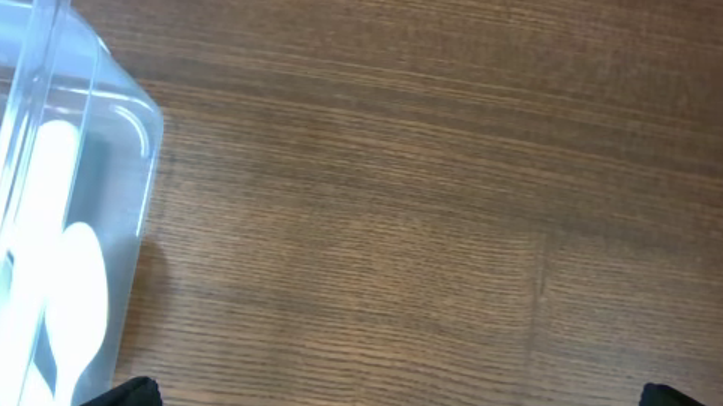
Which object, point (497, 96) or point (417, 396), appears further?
point (497, 96)

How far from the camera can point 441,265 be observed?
226mm

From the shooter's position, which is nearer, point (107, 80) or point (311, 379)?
point (311, 379)

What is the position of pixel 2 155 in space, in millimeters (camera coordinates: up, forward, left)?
(13, 138, 96)

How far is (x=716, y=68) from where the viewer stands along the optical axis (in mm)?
241

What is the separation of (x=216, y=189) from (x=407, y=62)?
0.112 metres

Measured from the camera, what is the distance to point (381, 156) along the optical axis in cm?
23.6

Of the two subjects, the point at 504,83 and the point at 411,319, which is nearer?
the point at 411,319

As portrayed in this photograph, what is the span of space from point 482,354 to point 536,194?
0.265ft

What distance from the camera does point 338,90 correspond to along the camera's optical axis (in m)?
0.243

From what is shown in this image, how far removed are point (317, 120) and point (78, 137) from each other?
0.108 metres

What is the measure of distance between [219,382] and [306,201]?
9.0 centimetres

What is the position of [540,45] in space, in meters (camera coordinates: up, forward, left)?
(0.081, 0.246, -0.092)

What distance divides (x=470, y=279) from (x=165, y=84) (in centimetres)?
17.4

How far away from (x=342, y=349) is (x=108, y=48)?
0.185m

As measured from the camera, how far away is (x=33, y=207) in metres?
0.226

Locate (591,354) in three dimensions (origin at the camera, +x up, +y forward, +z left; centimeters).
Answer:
(-7.1, 21.6, -10.8)

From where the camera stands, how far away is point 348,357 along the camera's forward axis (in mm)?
219

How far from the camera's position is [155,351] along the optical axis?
222mm

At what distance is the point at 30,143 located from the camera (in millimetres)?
143

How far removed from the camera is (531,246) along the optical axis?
22.6cm
